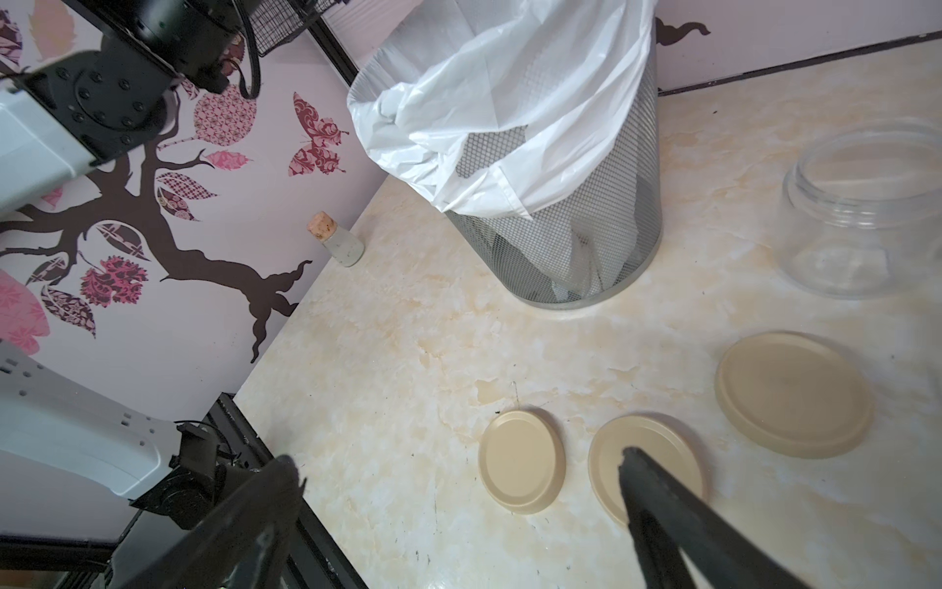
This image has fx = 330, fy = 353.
### Could you work out how far sideways the hand must move to line up with the jar (cm)? A rough figure will do. Return JSON. Count left as positive.
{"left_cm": -29}

### How much more forward travel do the fingers need to be level with the jar (cm)? A rough figure will do. Return JSON.
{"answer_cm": 17}

